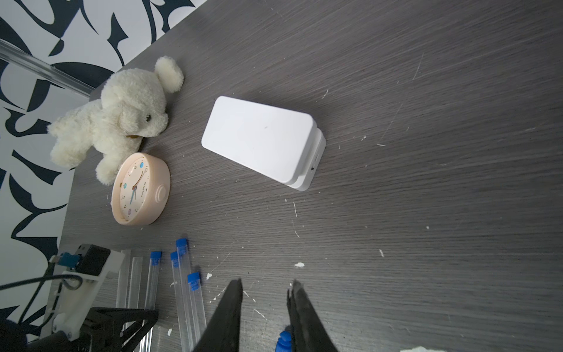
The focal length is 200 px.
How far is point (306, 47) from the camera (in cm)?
26.9
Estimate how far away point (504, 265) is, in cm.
14.2
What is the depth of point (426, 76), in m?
0.190
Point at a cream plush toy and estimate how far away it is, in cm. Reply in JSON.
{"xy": [110, 123], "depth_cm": 31.3}
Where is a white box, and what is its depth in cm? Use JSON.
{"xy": [270, 138], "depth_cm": 20.2}
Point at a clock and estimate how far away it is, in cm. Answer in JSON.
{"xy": [141, 186], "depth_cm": 34.5}
